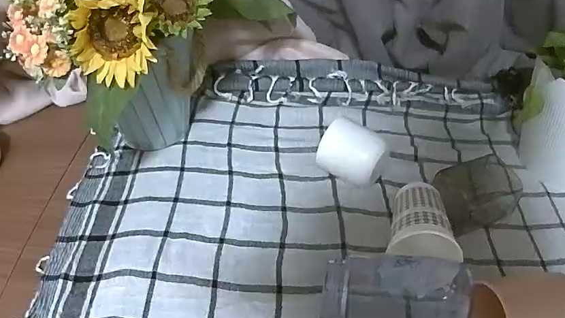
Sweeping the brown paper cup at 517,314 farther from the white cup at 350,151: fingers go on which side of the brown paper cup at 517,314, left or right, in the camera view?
left
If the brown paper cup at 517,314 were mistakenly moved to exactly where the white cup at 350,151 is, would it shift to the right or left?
left
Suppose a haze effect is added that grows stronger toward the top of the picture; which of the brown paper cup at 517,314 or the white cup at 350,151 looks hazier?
the white cup
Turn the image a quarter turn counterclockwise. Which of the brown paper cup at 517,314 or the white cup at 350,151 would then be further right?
the brown paper cup
